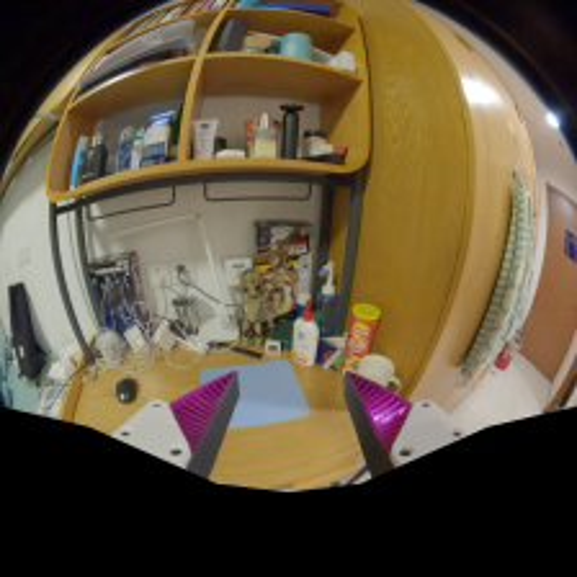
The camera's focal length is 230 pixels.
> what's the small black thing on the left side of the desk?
a computer mouse
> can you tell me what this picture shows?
it's a fisheye view of a cluttered wooden desk with shelves above it, and two purple gripper fingers reaching in from the bottom.
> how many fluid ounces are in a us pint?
there are 16 us fluid ounces in a us pint.
> Tell me which of the tall wooden panel at 439,207 and pixel 333,101 is more distant from the lens.
Pixel 333,101.
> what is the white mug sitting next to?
the mug is next to a red and yellow tube-shaped can.
